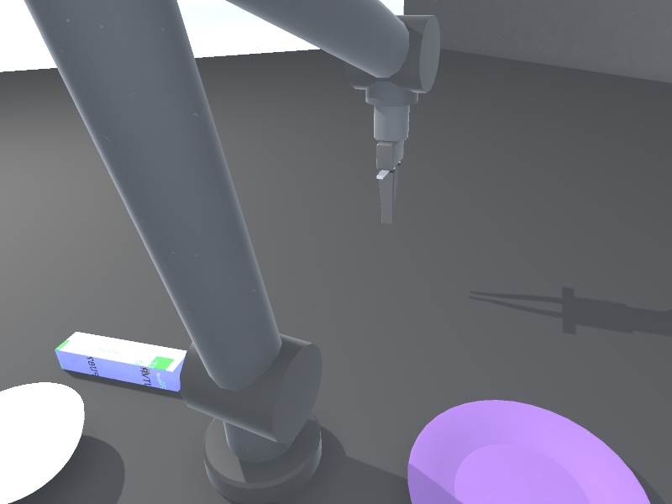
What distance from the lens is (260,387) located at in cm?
47.2

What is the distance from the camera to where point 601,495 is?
1.723 feet

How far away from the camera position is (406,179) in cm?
143.9

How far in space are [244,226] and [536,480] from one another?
439mm

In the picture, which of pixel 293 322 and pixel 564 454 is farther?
pixel 293 322

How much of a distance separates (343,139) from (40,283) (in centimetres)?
118.9

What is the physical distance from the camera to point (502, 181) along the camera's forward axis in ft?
4.61

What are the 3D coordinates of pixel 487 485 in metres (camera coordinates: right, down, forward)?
(0.171, 0.263, 0.544)

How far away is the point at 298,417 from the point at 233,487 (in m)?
0.10

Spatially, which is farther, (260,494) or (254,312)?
(260,494)

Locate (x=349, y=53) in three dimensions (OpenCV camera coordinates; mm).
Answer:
(16, -234, 569)

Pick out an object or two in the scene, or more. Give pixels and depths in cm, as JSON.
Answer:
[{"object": "box", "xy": [122, 360], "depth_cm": 69.4}]

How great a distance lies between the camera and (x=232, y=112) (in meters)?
2.30

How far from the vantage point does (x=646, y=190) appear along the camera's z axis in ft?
4.32

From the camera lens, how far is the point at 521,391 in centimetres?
67.5

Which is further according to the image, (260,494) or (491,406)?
(491,406)

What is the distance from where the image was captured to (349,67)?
723 millimetres

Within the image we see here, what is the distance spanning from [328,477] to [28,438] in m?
0.39
